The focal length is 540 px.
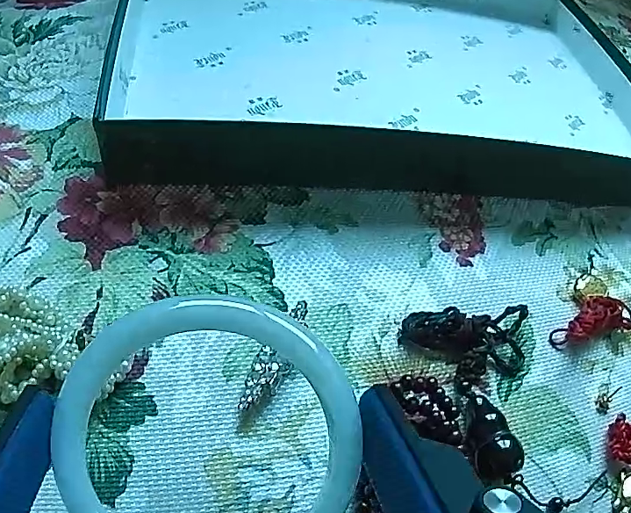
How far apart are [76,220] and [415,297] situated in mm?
140

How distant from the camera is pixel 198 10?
31.4 cm

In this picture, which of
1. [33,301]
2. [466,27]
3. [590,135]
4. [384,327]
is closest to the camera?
[33,301]

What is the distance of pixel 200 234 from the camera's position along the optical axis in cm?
21.1

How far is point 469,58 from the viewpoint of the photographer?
0.33 meters

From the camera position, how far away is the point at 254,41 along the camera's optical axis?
0.984 ft

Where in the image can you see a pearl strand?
(11, 345)

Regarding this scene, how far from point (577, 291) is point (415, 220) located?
83mm

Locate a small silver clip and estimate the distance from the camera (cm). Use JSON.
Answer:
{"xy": [260, 381], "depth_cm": 17.2}

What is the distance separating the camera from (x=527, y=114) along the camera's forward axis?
12.10 inches

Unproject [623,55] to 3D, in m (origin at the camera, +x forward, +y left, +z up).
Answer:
(0.325, -0.229, 0.140)

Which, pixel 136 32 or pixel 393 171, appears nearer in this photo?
pixel 393 171

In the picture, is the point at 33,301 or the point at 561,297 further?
the point at 561,297

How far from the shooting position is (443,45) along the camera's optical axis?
0.34 meters

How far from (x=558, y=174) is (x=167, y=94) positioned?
19.9 cm

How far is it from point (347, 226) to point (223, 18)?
0.570 feet

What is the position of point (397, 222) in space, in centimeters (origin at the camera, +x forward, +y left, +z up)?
(23.4, -3.6, 1.5)

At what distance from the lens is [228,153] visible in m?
0.21

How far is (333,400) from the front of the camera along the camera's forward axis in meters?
0.12
